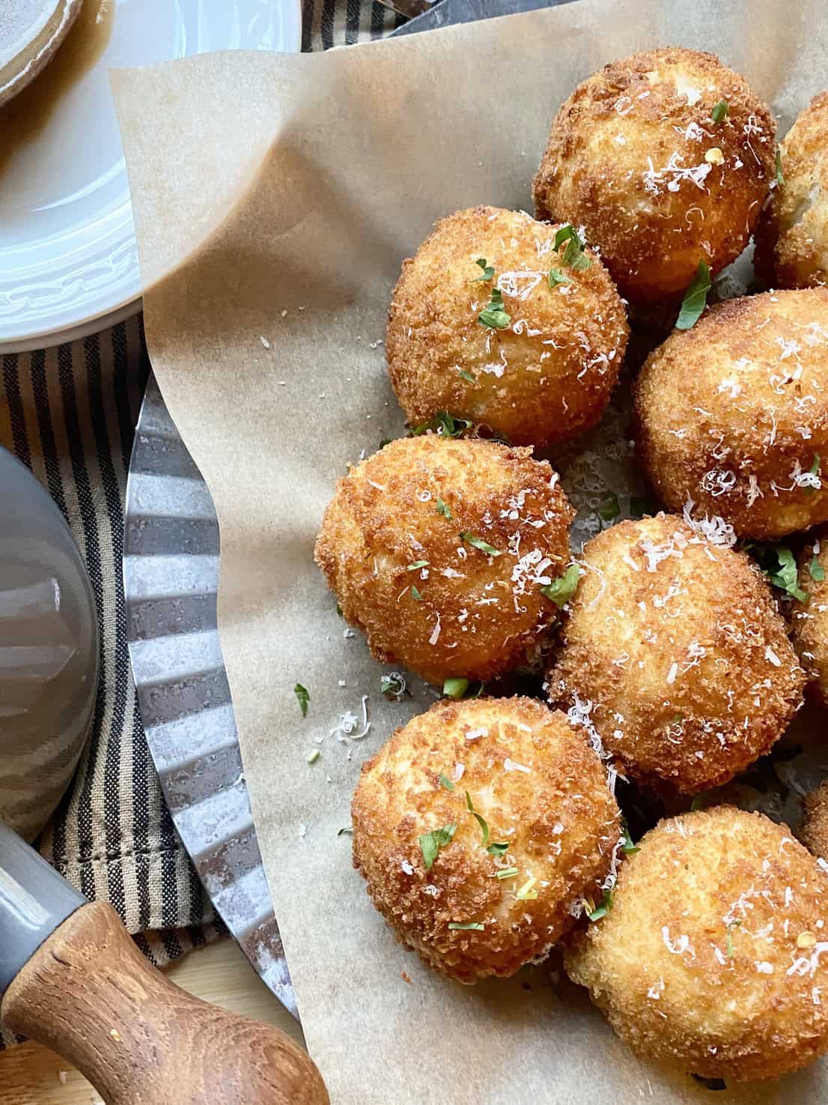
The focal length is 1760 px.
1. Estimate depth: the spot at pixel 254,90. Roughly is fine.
0.34 m
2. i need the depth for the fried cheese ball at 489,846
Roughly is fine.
0.31 m
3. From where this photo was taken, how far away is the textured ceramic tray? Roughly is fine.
0.34 m
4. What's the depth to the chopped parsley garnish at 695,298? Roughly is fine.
0.34 m
